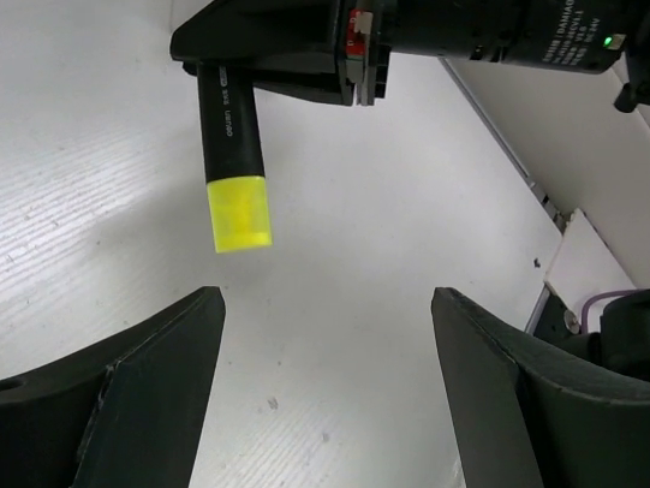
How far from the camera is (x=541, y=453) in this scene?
2.60 inches

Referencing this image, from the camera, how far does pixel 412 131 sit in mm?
510

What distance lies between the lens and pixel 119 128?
317 millimetres

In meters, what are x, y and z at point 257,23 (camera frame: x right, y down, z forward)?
(-0.028, -0.092, 0.196)

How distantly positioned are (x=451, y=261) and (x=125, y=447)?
0.415 meters

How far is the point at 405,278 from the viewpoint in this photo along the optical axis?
421 mm

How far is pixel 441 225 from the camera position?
0.480 metres

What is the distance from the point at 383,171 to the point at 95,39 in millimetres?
261

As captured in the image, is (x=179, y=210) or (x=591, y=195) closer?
(x=179, y=210)

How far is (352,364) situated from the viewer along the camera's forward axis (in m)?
0.355

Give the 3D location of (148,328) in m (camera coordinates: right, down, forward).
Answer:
(-0.039, 0.019, 0.106)

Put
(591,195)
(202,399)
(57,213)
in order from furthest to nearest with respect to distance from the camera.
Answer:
(591,195) > (57,213) > (202,399)

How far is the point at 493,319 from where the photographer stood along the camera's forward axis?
10.9 centimetres

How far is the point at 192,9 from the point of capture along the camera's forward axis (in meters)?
0.348

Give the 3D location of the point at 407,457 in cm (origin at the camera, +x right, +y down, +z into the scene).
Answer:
(6.3, 16.2, 35.3)

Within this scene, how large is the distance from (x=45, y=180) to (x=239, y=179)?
15.2cm

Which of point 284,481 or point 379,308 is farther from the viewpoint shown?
point 379,308

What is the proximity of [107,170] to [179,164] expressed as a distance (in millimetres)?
48

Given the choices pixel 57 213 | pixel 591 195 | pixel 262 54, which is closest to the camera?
pixel 262 54

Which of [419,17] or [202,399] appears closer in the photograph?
[202,399]

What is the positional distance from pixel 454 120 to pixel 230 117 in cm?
42.8

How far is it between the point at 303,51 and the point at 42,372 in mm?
151

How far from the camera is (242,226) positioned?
0.198m
